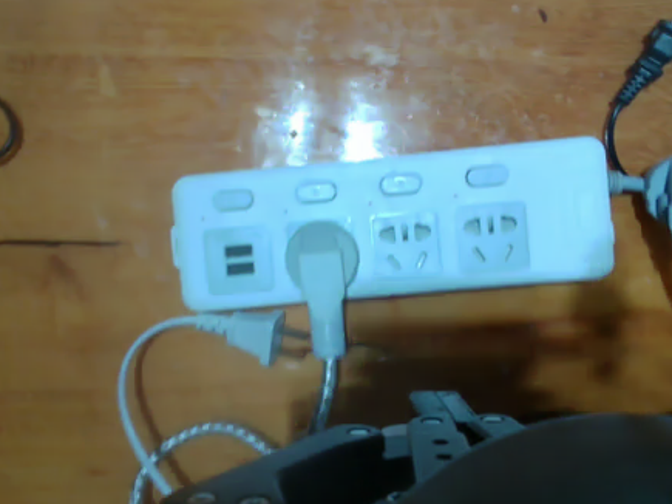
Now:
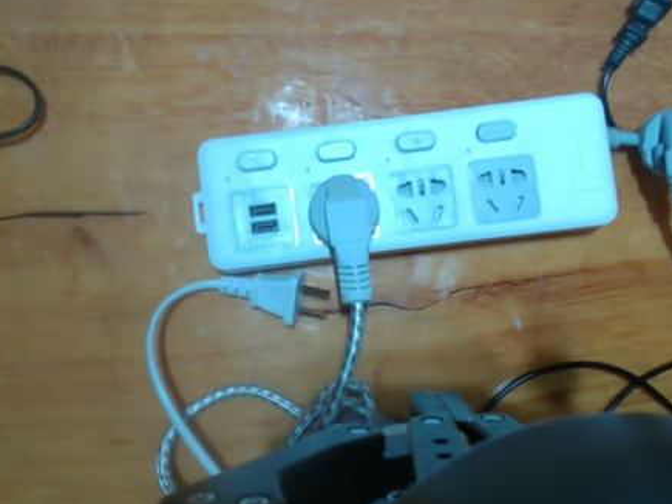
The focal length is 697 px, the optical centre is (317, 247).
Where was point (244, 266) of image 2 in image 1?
[219, 308]
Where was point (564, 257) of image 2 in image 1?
[557, 304]
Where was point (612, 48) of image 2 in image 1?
[623, 83]
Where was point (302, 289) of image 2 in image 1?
[279, 329]
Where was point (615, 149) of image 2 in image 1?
[618, 194]
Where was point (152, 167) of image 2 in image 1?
[130, 196]
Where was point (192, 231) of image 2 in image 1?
[169, 264]
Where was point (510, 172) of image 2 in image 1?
[500, 219]
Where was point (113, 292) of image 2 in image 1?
[90, 324]
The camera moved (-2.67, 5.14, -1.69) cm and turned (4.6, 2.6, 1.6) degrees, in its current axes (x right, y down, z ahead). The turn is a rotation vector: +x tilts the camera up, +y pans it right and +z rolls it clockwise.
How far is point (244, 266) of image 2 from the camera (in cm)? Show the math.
Match in image 1: (219, 308)
Lens distortion: small
Corrected for the turn = (219, 308) rotated by (-4.6, -2.6, -1.6) degrees = (188, 369)
Shift in y = 369 − 266 = 103 px
Pixels from centre = 369 − 247 = 122 px
Depth = (focal length × move down − pixels from centre × move ahead) / shift = (697 × 5.14 − 122 × (-1.69)) / 103 = (3582.58 − (-206.18)) / 103 = 3788.76 / 103 = 36.8 cm
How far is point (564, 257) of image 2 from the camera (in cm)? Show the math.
Match in image 1: (557, 304)
Lens distortion: small
Corrected for the turn = (557, 304) rotated by (-4.6, -2.6, -1.6) degrees = (526, 353)
Shift in y = 353 − 257 = 96 px
Pixels from centre = 353 − 247 = 106 px
Depth = (focal length × move down − pixels from centre × move ahead) / shift = (697 × 5.14 − 106 × (-1.69)) / 96 = (3582.58 − (-179.14)) / 96 = 3761.72 / 96 = 39.2 cm
